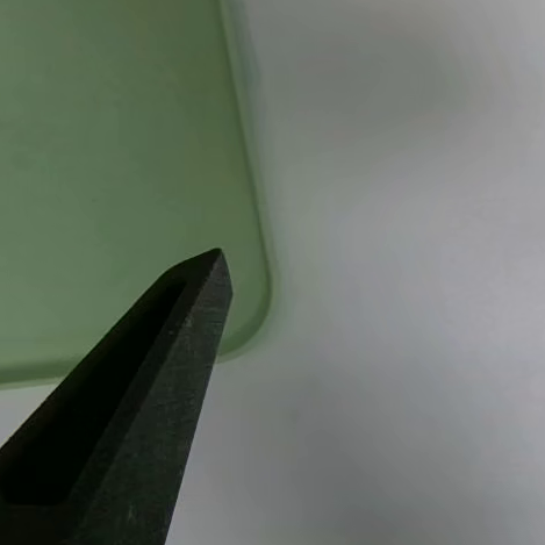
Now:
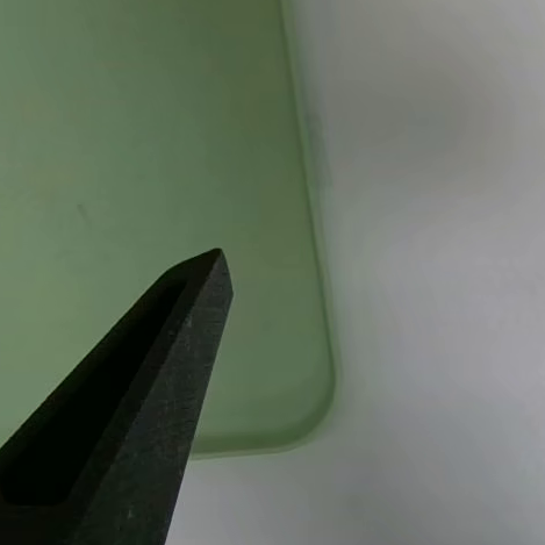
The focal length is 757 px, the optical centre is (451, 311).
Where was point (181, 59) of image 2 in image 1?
out of view
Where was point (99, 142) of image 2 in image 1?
[3, 34]
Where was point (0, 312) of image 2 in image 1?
out of view
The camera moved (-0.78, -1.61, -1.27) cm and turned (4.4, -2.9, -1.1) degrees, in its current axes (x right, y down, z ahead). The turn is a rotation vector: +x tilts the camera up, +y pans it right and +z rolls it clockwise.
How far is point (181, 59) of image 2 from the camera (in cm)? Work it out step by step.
Match in image 1: out of view, so can't triangulate
Depth by eye ~ 32.0 cm
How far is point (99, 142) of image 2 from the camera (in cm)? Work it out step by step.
Match in image 1: (3, 34)
Lens distortion: small
Without the rotation = (3, 34) rotated by (-4.4, 2.9, 1.1) degrees = (68, 97)
Parallax in y = 97 - 142 = -45 px
Pixels from centre = 97 - 311 = -214 px
Depth = (focal length * move down - pixels from centre * move ahead) / parallax = (757 * (-1.61) - (-214) * (-1.27)) / (-45) = (-1218.77 - 271.78) / (-45) = -1490.55 / (-45) = 33.1 cm
